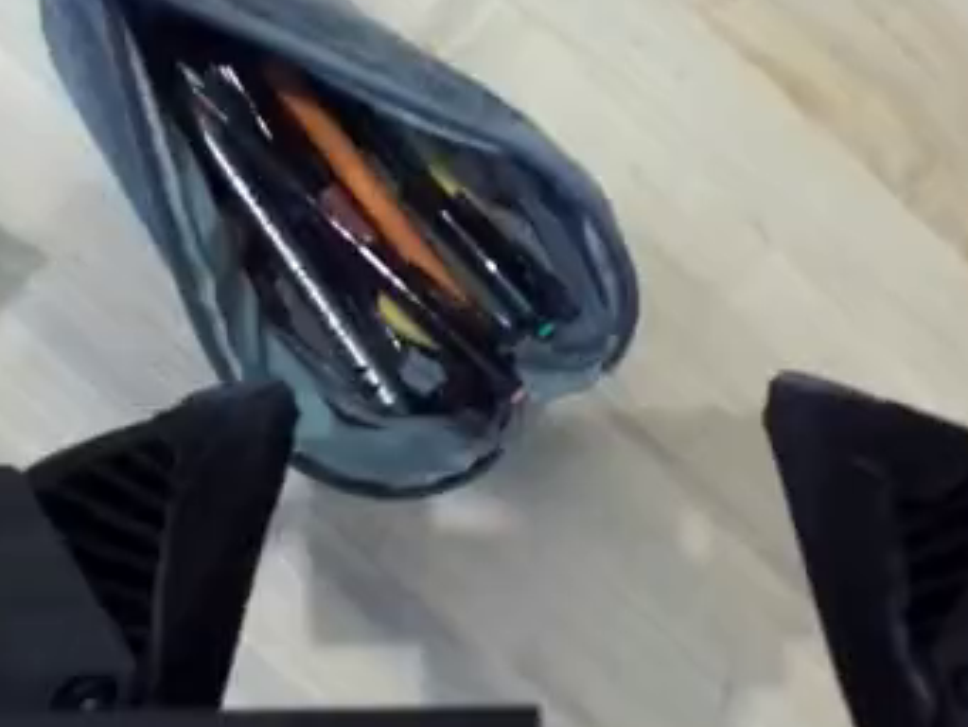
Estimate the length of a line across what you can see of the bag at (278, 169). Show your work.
Real span ≈ 9.2 cm
Endpoints: (168, 266), (416, 49)
Span in pixels = sqrt((416 - 168)^2 + (266 - 49)^2) = 330 px
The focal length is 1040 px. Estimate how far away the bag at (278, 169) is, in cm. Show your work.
Depth = focal length * real span / span in pixels = 1040 * 9.2 / 330 = 29.0 cm
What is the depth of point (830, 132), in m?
0.391
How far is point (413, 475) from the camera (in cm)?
30.5
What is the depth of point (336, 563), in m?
0.372
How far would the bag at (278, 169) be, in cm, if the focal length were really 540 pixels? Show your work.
Depth = focal length * real span / span in pixels = 540 * 9.2 / 330 = 15.1 cm
